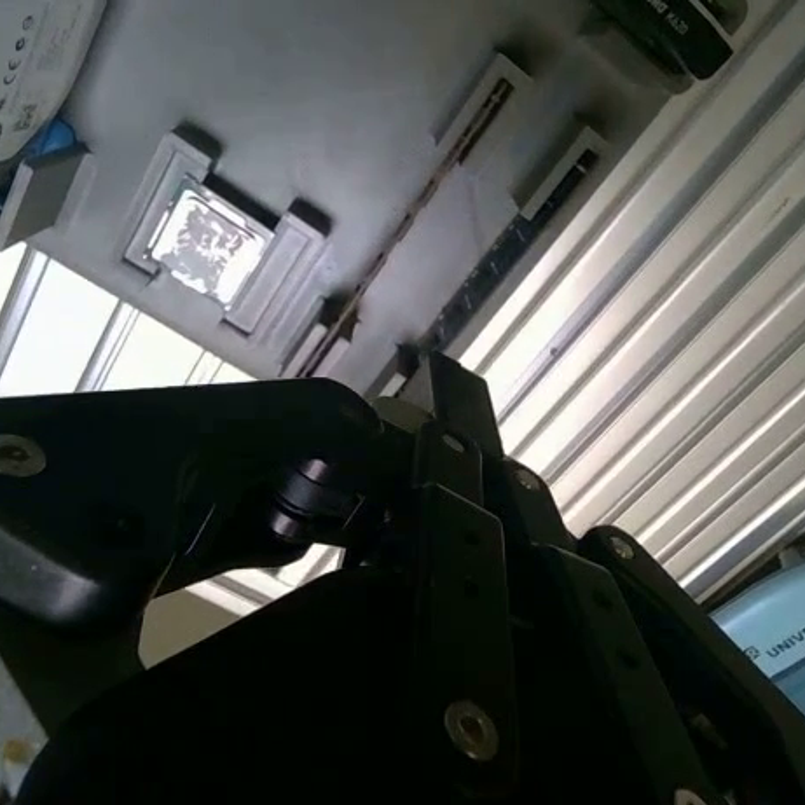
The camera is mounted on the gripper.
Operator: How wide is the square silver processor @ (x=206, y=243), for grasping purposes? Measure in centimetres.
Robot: approximately 3.7 cm
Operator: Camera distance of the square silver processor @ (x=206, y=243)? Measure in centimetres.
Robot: approximately 25.2 cm
